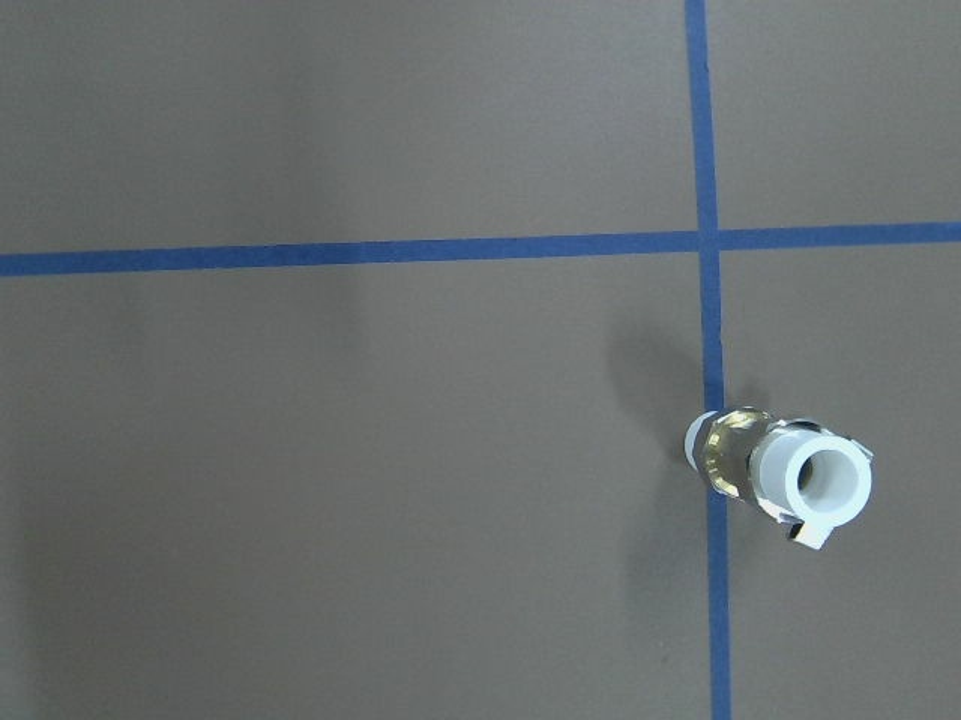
Operator: For a 2.3in opening, is the PPR valve at 799,471 narrow enough? Format: JSON
Robot: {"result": true}
Operator: Give me the range from the camera to the PPR valve at 799,471. Measure in inches. Format: JSON
Robot: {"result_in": 10.8}
